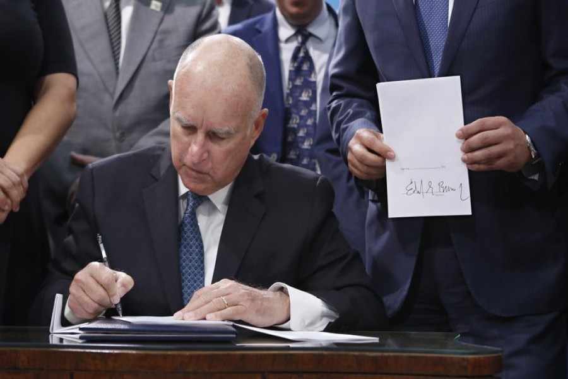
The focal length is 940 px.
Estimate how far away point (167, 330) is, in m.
1.877
